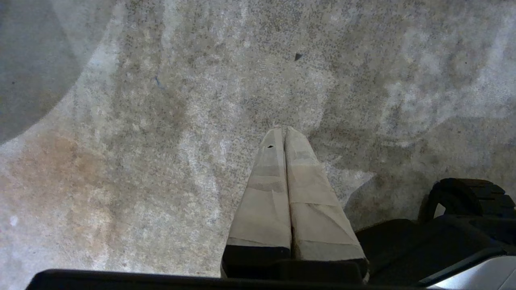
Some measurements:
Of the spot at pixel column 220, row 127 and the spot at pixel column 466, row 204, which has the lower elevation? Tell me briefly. It's the spot at pixel column 220, row 127.
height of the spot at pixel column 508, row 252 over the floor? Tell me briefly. It's 242 mm up.
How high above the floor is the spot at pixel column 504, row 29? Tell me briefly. It's 0 mm up.
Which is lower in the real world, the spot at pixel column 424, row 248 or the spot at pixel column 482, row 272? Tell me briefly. The spot at pixel column 424, row 248 is lower.
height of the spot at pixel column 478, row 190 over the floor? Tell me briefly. It's 89 mm up.
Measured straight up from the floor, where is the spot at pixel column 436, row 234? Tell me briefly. Its height is 190 mm.
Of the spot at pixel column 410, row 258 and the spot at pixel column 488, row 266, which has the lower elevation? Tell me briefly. It's the spot at pixel column 410, row 258.
